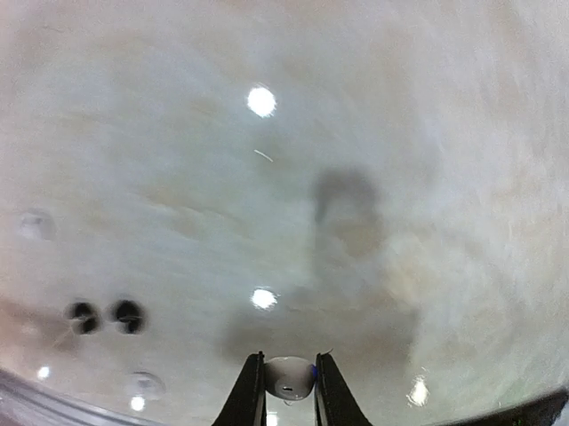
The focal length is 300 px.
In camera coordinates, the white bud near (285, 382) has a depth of 8.2 cm.
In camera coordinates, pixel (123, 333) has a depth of 20.7 cm.
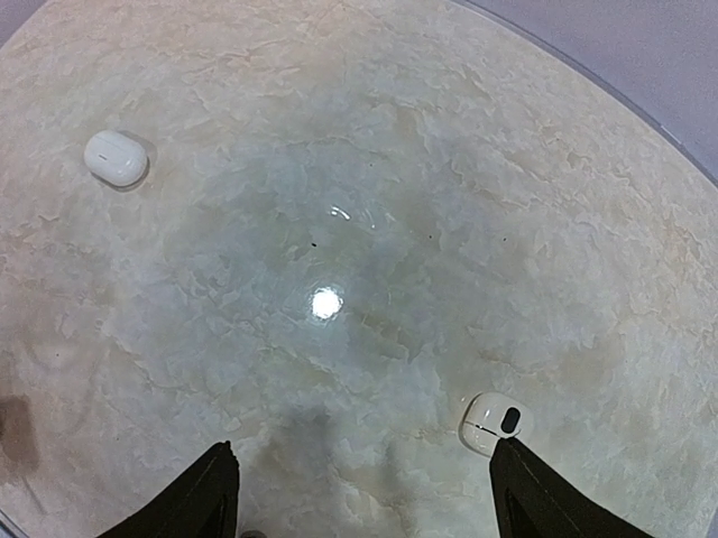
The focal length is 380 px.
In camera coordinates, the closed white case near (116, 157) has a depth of 25.7 cm.
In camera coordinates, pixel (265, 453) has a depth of 23.9 cm.
